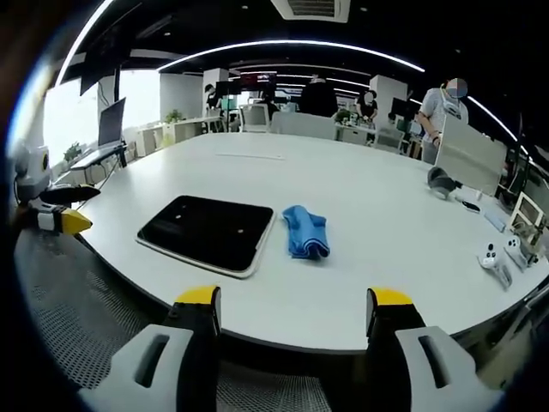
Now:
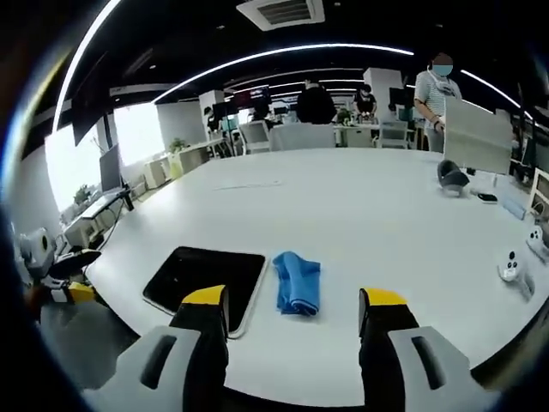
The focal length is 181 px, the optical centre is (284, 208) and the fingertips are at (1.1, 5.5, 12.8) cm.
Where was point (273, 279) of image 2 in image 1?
[282, 229]
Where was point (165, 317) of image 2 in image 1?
[163, 258]
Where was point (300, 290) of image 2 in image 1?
[313, 234]
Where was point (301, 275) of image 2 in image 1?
[312, 224]
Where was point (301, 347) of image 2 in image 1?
[312, 290]
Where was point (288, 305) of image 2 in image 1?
[299, 249]
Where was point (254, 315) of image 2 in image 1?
[263, 257]
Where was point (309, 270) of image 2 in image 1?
[317, 223]
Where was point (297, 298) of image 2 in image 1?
[312, 238]
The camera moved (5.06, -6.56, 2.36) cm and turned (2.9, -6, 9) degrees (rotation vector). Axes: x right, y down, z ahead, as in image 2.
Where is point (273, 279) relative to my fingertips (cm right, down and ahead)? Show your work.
In image 1: (282, 229)
Lens distortion: too large to triangulate
Depth by eye ≈ 27.4 cm
Right of the camera ≈ -1.9 cm
Down from the camera ≈ 11.4 cm
Offset = (right, down, depth) − fingertips = (-1.9, 11.4, 27.4) − (1.1, 5.5, 12.8) = (-3.0, 5.9, 14.6) cm
Between the fingers? no
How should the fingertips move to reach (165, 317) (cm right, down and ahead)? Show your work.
In image 1: (163, 258)
Lens distortion: too large to triangulate
Depth by eye ≈ 20.9 cm
Right of the camera ≈ -19.6 cm
Down from the camera ≈ 18.0 cm
Offset = (right, down, depth) − fingertips = (-19.6, 18.0, 20.9) − (1.1, 5.5, 12.8) = (-20.7, 12.5, 8.1) cm
Between the fingers? no
